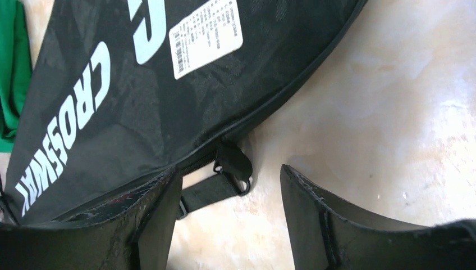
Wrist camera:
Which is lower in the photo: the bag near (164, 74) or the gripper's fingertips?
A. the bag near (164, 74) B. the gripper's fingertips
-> B
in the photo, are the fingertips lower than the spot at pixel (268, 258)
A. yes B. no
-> B
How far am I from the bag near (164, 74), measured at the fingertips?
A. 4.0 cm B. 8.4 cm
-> B
